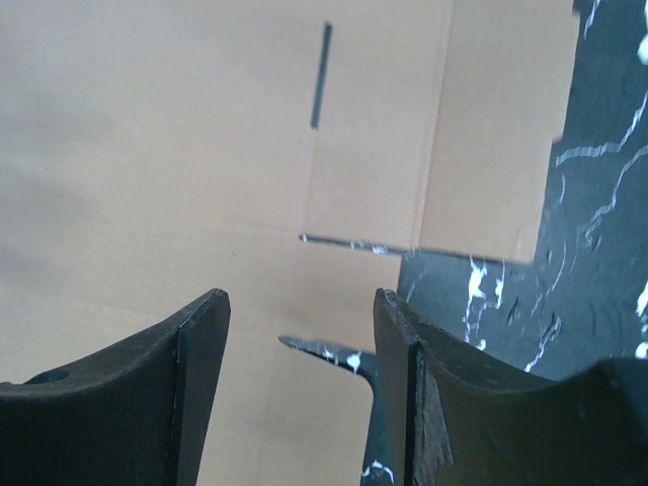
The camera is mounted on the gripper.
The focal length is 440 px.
range to the spot at (140, 86): 260 mm
range to the spot at (572, 49): 231 mm
range to the spot at (440, 317): 238 mm
range to the spot at (317, 128): 247 mm
